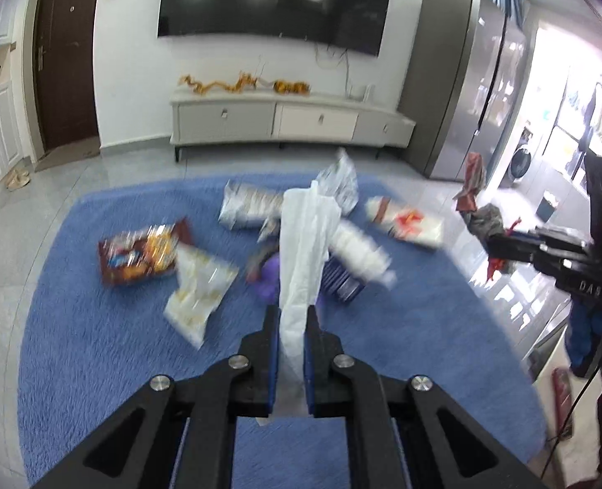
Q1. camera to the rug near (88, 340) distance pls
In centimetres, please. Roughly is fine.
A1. About 17 centimetres from the camera.

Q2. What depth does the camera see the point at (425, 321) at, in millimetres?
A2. That's 266 millimetres.

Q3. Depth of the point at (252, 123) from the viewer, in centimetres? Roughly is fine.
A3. 142 centimetres or so.

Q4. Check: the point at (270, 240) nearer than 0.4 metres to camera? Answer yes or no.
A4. yes

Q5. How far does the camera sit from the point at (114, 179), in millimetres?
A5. Somewhere near 1183 millimetres.

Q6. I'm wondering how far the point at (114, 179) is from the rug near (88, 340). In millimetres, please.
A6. About 1437 millimetres.

